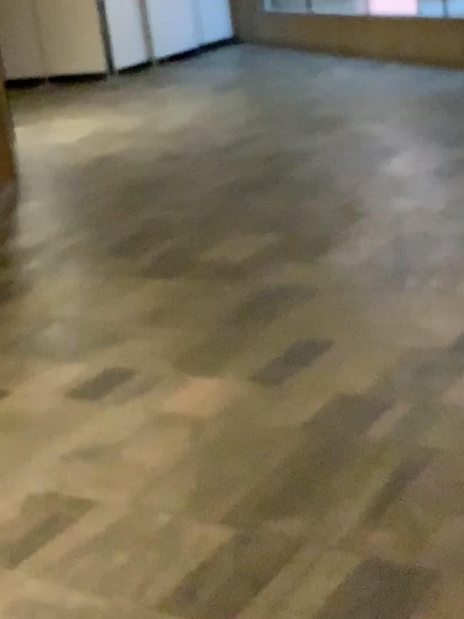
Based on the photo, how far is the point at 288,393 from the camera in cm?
403

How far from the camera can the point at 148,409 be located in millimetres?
4052

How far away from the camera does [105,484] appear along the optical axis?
3.53 metres

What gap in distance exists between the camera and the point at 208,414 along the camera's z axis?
3.94 metres

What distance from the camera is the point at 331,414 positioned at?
12.5 ft

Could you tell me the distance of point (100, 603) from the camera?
2905 mm

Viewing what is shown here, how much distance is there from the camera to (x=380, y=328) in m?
4.52
